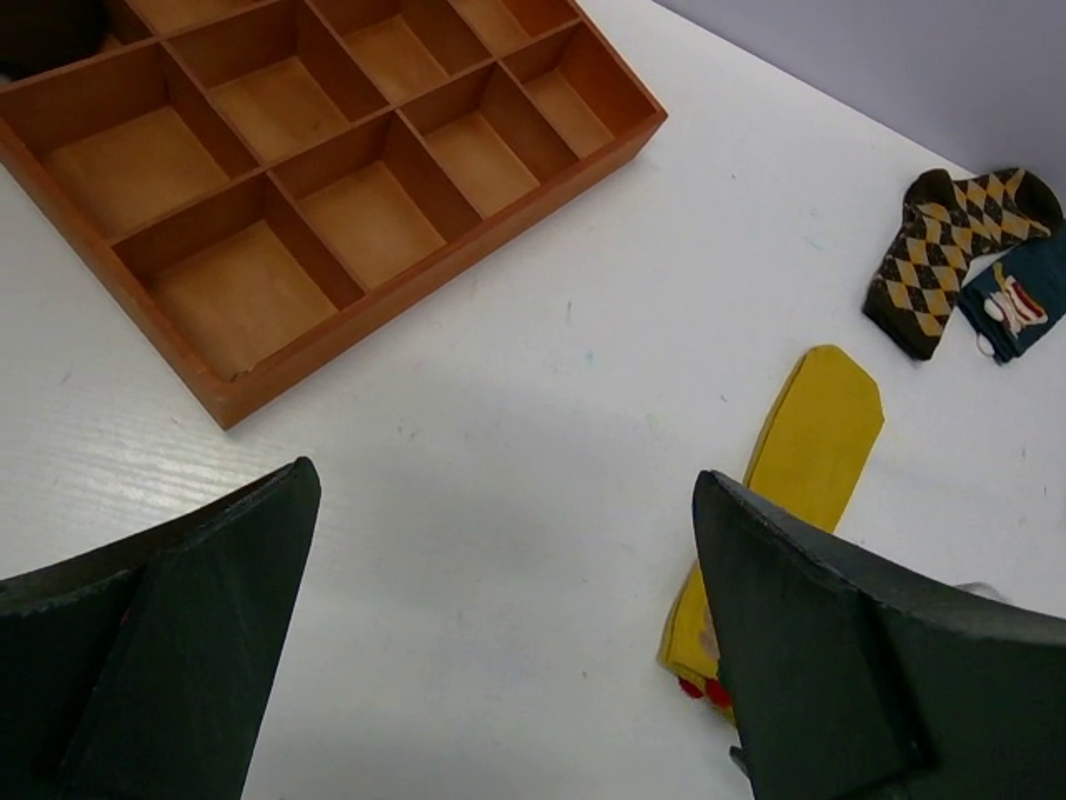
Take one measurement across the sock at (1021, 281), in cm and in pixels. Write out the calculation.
Actual span ≈ 7.7 cm
Edge pixels: (1005, 257), (1052, 326)
Span in the image = √((1052 - 1005)² + (326 - 257)²) = 83 px
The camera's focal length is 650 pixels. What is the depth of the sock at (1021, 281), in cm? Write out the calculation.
Depth = focal length × actual span / span in the image = 650 × 7.7 / 83 = 60.3 cm
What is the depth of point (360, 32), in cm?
42.5
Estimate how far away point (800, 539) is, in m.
0.100
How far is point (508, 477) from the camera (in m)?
0.379
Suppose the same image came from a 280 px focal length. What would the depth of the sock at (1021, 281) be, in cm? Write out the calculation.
Depth = focal length × actual span / span in the image = 280 × 7.7 / 83 = 26.0 cm
